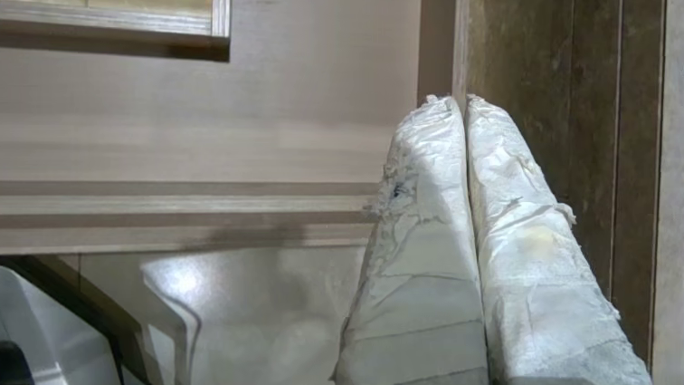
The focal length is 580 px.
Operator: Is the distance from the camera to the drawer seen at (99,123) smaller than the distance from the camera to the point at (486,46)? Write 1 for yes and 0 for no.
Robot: 1
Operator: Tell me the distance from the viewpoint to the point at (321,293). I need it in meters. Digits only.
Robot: 1.045
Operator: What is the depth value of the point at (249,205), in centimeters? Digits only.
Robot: 62.7
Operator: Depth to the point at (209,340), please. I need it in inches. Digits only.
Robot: 39.7
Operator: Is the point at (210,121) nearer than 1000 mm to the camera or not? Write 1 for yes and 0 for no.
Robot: 1
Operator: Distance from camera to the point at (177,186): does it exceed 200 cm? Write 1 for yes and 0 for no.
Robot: 0
